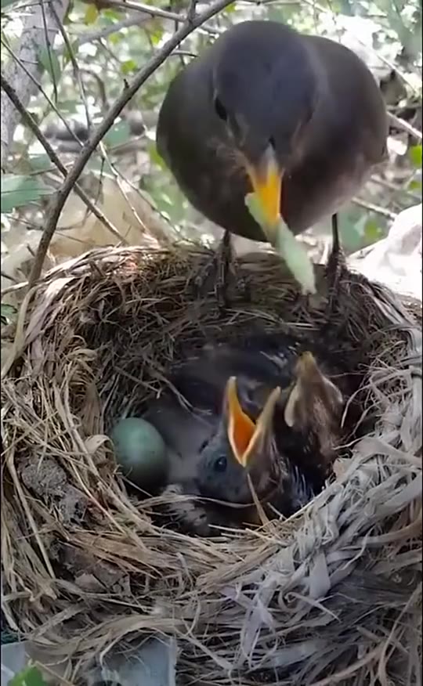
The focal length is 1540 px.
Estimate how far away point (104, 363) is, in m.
0.624
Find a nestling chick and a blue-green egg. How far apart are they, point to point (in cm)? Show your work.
Nestling chick: at (250, 460), depth ~ 57.7 cm
Blue-green egg: at (140, 452), depth ~ 60.1 cm
Difference across the image ~ 4.2 cm
Depth difference = 60.1 - 57.7 = 2.4 cm
Distance = sqrt(difference across the image**2 + depth difference**2) = sqrt(4.2**2 + 2.4**2) = 4.8 cm
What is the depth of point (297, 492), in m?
0.592
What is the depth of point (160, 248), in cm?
65.1
